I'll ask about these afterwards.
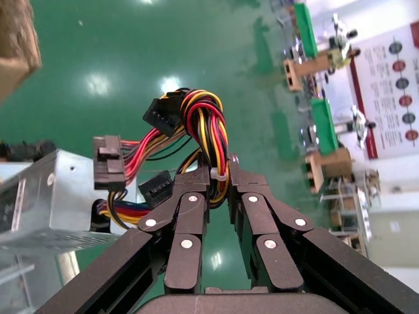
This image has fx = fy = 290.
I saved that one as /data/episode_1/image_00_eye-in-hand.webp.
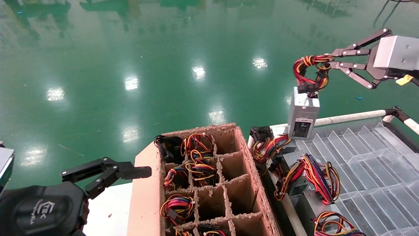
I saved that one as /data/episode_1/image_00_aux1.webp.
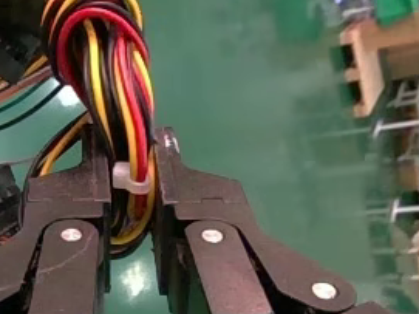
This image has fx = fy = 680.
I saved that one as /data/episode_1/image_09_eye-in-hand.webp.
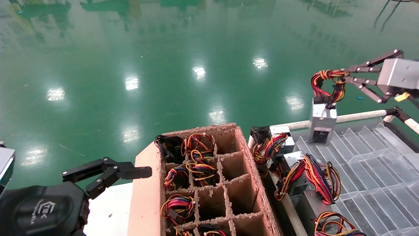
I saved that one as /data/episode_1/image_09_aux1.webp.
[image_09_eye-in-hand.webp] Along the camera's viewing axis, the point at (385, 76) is 6.60 m out.
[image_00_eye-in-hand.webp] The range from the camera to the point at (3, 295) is 0.42 m.
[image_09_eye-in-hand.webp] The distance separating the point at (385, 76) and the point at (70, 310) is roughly 6.75 m.
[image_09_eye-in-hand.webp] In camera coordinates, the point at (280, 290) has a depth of 0.11 m.
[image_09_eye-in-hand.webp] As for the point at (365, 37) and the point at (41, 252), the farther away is the point at (365, 37).
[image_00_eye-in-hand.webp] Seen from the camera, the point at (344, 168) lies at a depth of 5.94 m.
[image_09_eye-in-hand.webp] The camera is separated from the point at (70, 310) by 0.09 m.
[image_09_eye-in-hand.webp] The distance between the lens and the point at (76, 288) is 0.10 m.
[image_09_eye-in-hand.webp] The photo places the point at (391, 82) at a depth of 6.79 m.
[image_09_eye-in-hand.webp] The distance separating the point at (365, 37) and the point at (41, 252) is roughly 6.08 m.
